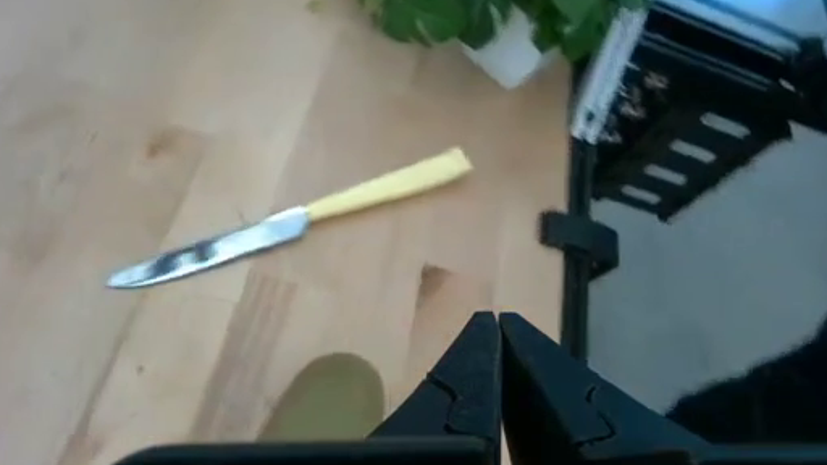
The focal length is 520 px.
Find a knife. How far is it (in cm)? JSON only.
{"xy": [438, 170], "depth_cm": 33.7}
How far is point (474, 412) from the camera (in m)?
0.065
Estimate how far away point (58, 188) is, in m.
0.275
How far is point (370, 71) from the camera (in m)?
0.373
